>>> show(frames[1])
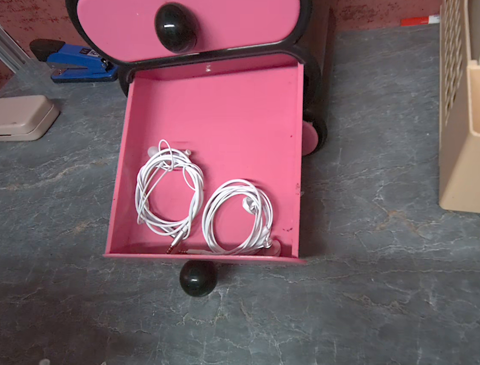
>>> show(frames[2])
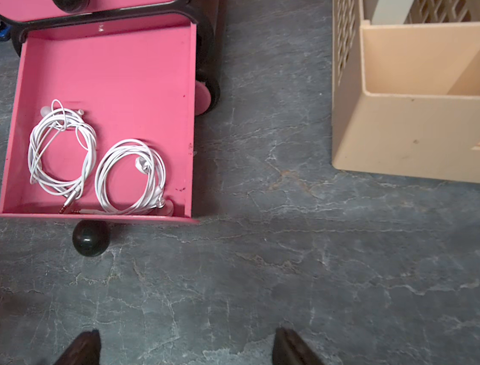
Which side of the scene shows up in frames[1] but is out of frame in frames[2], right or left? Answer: Left.
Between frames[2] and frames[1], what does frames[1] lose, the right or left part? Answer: Right.
